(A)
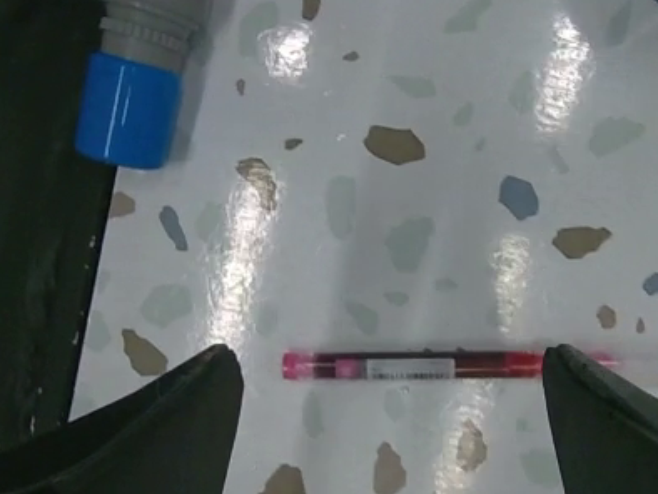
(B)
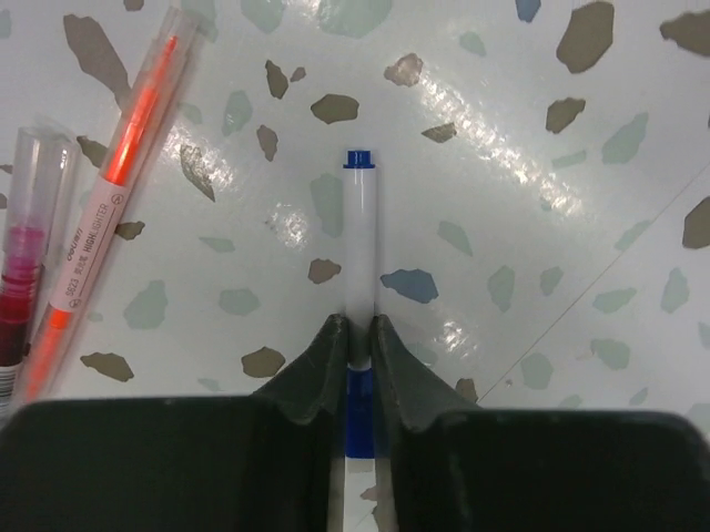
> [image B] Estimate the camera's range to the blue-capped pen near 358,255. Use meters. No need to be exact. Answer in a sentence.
From the look of it, the blue-capped pen near 358,255 is 0.14 m from the camera.
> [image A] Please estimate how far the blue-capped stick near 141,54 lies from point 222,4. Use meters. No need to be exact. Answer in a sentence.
Point 222,4 lies at a distance from the blue-capped stick near 141,54 of about 0.04 m.
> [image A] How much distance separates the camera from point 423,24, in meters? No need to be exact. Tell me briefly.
The depth of point 423,24 is 0.22 m.
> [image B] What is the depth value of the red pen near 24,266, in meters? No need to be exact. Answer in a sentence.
The estimated depth of the red pen near 24,266 from the camera is 0.14 m.
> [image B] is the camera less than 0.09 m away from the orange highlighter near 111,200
nope
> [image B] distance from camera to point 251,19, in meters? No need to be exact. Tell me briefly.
The depth of point 251,19 is 0.12 m.
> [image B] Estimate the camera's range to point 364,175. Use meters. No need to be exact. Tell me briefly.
Measured from the camera, point 364,175 is 0.13 m away.
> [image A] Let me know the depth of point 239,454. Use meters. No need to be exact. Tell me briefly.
Measured from the camera, point 239,454 is 0.24 m away.
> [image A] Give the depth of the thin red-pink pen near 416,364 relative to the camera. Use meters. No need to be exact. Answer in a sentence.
The depth of the thin red-pink pen near 416,364 is 0.22 m.
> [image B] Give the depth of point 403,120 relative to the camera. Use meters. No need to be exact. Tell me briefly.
Looking through the camera, point 403,120 is about 0.13 m away.
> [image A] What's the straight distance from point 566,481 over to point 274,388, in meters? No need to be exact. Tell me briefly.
Going straight from point 566,481 to point 274,388 covers 0.13 m.
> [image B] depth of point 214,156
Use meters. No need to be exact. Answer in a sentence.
The estimated depth of point 214,156 from the camera is 0.13 m.
